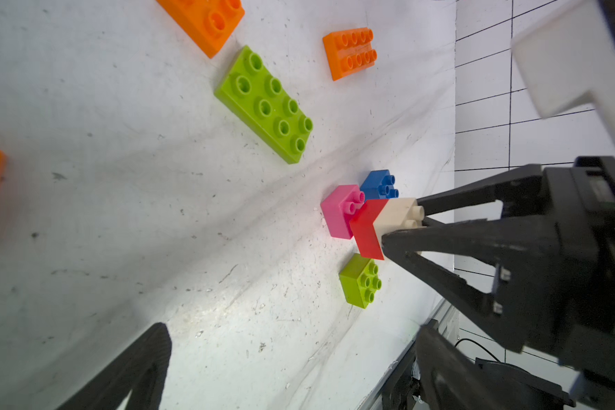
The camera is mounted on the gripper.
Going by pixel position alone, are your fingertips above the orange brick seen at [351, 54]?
No.
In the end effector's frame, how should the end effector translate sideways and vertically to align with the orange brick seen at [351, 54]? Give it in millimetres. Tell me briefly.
Shift 48mm to the right and 104mm up.
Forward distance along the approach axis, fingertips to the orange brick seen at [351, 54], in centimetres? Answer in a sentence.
Along where the gripper points, the separation between its tips and the orange brick seen at [351, 54] is 16.9cm.
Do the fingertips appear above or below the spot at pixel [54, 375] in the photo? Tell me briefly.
The fingertips appear above the spot at pixel [54, 375] in the photo.
